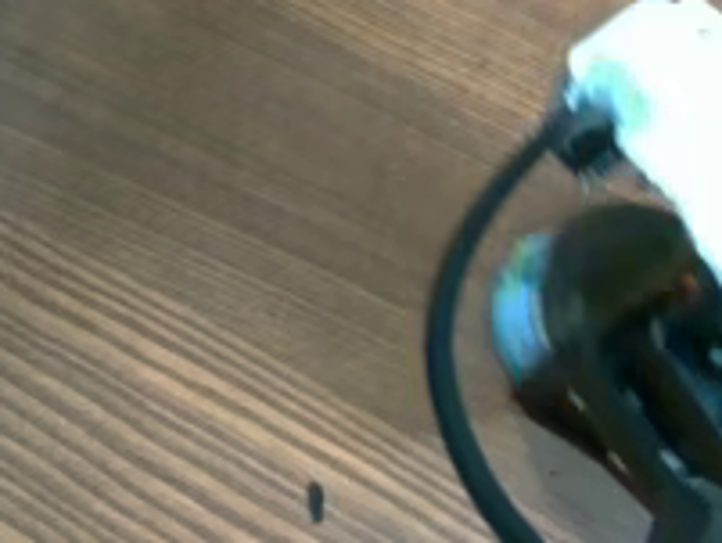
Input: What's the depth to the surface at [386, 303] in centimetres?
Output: 42.4 centimeters
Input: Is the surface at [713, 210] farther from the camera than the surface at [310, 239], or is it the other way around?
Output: the surface at [310, 239]
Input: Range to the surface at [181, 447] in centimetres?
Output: 38.6 centimeters
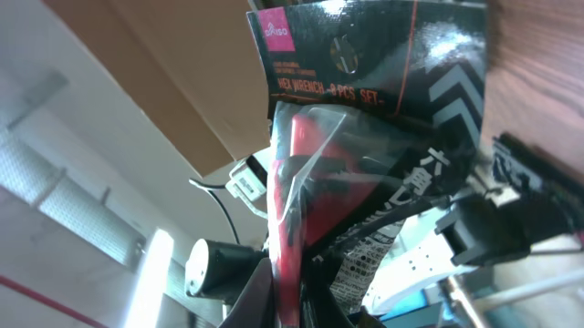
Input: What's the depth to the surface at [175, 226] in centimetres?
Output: 278.9 centimeters
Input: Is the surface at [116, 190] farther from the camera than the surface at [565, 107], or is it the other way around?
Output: the surface at [116, 190]
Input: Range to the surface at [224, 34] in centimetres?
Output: 82.7 centimeters
